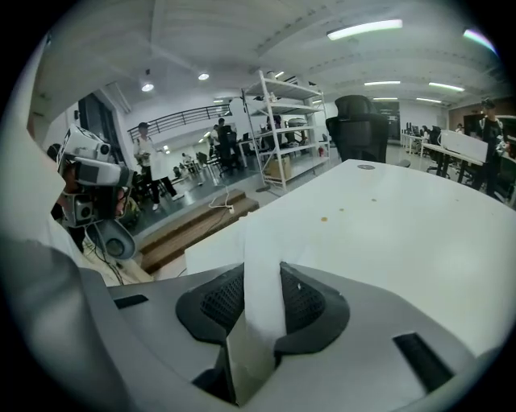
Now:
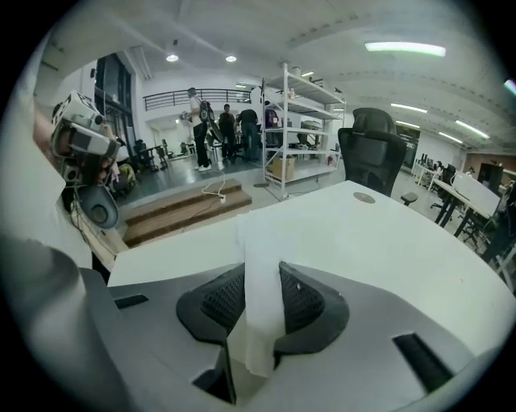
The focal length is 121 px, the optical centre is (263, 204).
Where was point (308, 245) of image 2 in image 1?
[344, 198]
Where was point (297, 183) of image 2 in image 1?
[296, 179]
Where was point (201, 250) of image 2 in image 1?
[274, 220]
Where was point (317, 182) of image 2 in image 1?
[314, 174]
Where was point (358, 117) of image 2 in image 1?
[341, 106]
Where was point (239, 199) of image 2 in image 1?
[247, 206]
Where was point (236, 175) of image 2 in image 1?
[237, 185]
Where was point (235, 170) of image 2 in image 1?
[235, 180]
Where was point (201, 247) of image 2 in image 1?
[272, 218]
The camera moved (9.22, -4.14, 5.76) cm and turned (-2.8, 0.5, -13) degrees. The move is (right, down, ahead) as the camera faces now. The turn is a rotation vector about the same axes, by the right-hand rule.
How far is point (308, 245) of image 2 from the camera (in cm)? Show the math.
Same point in image 1: (344, 198)
Lens distortion: too large to triangulate
Depth by eye ≈ 14.9 cm
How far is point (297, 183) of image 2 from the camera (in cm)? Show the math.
Same point in image 1: (296, 179)
Lens distortion: small
Corrected for the turn = (296, 179) rotated by (2.8, -0.5, 13) degrees = (301, 181)
Disparity in x = 301 − 297 = 4 px, too small to triangulate
Depth by eye ≈ 238.5 cm
